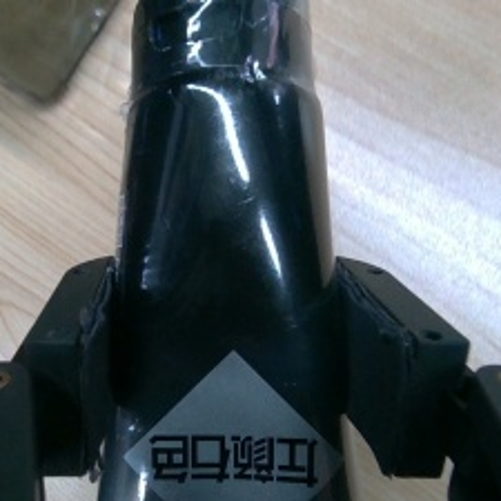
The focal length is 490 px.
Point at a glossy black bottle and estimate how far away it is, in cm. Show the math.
Pixel: (223, 299)
Edges: (116, 267), (332, 267)
Apparent size = 332 − 116 = 216 px
Actual size ≈ 3.9 cm
Depth = focal length × actual size / apparent size = 490 × 3.9 / 216 = 8.8 cm
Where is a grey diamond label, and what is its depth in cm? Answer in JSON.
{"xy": [232, 459], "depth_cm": 7.6}
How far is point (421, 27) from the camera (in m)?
0.151
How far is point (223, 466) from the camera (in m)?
0.076
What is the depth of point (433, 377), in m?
0.069
